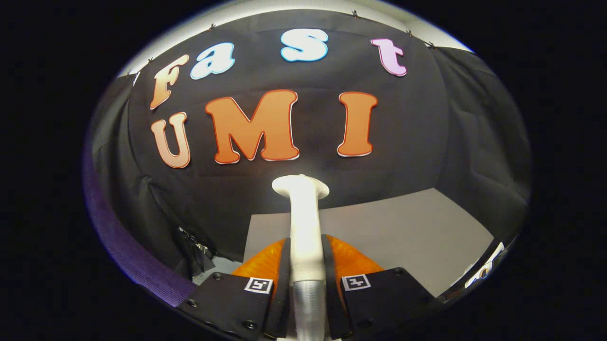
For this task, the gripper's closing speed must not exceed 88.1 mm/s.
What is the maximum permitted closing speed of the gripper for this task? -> 88.1 mm/s
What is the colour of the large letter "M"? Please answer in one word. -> Orange
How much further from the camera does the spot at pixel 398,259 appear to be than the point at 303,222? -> about 6.0 cm
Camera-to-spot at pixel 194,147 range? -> about 53.8 cm
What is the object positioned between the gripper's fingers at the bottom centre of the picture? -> It is a white object with a long handle and a flat, rounded head.
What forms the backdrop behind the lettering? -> A black fabric backdrop
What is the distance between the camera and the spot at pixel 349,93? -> about 50.7 cm
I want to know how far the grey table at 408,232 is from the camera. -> about 25.4 cm
